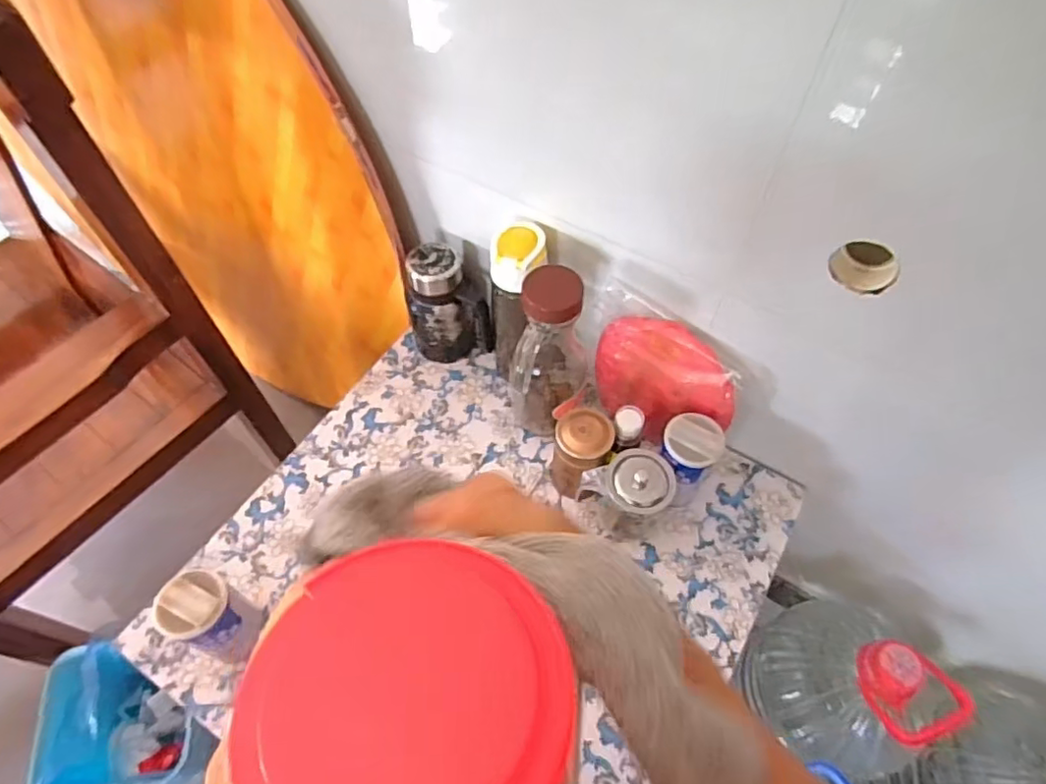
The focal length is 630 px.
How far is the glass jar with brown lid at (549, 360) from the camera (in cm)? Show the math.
Endpoints: (550, 263), (549, 435)
Physical span ≈ 20.0 cm
Span in pixels = √((550 - 549)² + (435 - 263)²) = 172 px
Depth = focal length × physical span / span in pixels = 630 × 20.0 / 172 = 73.3 cm
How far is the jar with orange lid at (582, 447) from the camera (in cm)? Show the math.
Endpoints: (584, 406), (574, 498)
Physical span ≈ 10.9 cm
Span in pixels = √((584 - 574)² + (498 - 406)²) = 93 px
Depth = focal length × physical span / span in pixels = 630 × 10.9 / 93 = 73.8 cm
